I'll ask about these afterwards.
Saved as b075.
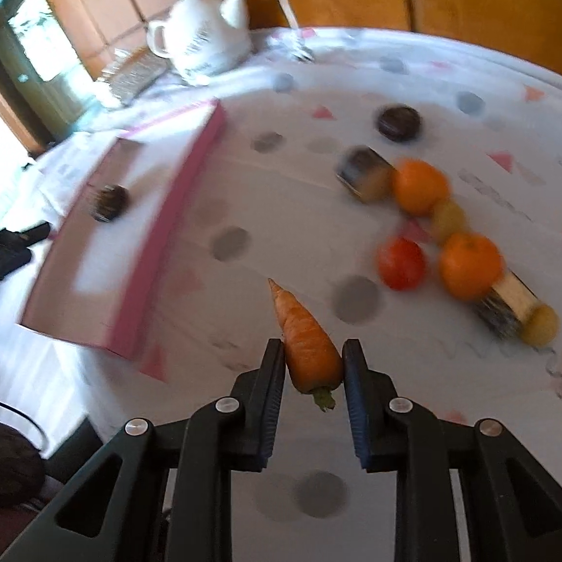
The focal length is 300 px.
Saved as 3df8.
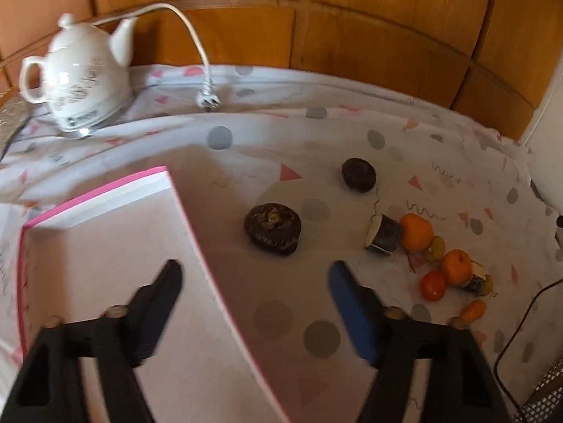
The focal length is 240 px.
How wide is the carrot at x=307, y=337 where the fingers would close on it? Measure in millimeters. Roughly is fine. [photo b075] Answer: 18 millimeters
